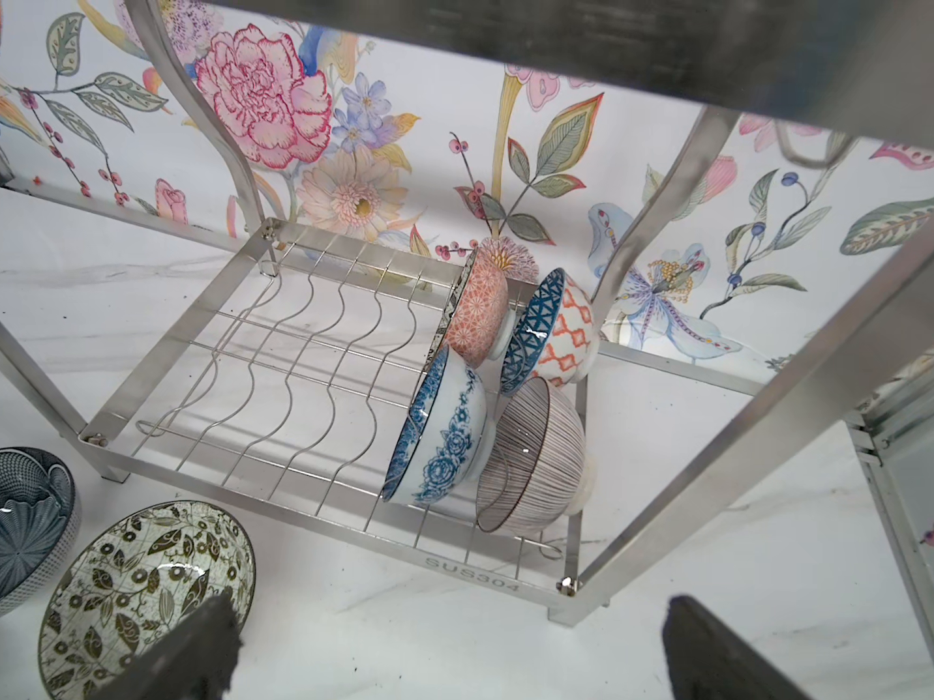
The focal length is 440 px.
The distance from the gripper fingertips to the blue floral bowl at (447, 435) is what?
around 182 millimeters
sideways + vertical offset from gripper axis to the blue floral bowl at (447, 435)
right 3 millimeters, down 71 millimeters
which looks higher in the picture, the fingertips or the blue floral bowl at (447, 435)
the blue floral bowl at (447, 435)
